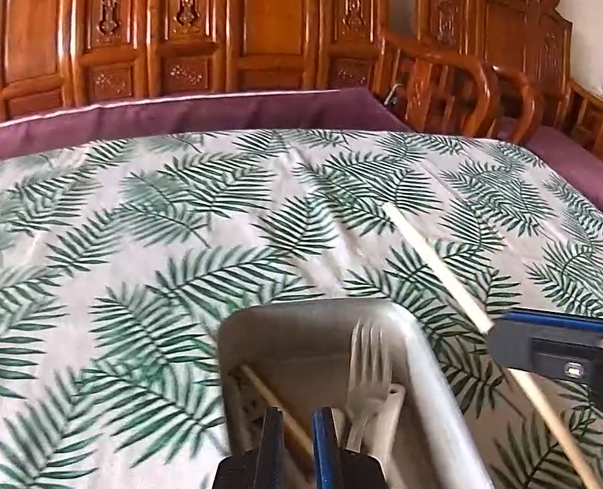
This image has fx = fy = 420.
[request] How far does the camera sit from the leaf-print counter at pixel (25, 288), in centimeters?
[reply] Approx. 31.2 cm.
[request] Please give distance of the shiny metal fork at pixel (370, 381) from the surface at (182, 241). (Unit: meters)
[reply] Approx. 0.215 m.
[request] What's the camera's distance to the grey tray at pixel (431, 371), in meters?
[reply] Approx. 0.224 m.
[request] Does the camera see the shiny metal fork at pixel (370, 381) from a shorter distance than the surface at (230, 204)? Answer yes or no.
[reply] Yes.
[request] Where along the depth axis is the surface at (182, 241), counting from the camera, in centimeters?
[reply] Approx. 38.0 cm.
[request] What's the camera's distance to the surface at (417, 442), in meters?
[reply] Approx. 0.236 m.
